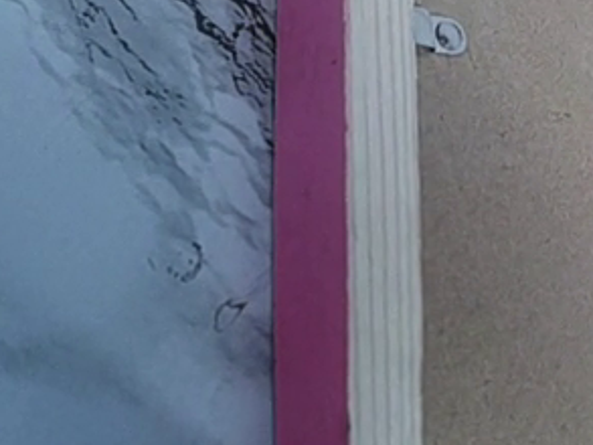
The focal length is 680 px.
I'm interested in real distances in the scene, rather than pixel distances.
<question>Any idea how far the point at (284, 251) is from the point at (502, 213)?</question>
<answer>That's roughly 4.7cm.</answer>
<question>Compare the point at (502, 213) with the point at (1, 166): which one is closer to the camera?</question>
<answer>Looks like the point at (1, 166).</answer>
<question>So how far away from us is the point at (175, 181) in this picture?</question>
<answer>It's roughly 10.2cm from the lens.</answer>
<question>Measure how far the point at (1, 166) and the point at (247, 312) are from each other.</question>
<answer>4.4cm or so.</answer>
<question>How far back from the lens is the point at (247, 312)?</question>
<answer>Estimated at 10.6cm.</answer>
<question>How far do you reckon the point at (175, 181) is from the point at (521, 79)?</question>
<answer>roughly 7.8cm</answer>
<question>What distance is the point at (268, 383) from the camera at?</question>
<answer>Roughly 10.6cm.</answer>
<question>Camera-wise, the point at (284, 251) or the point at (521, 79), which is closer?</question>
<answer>The point at (284, 251) is closest.</answer>
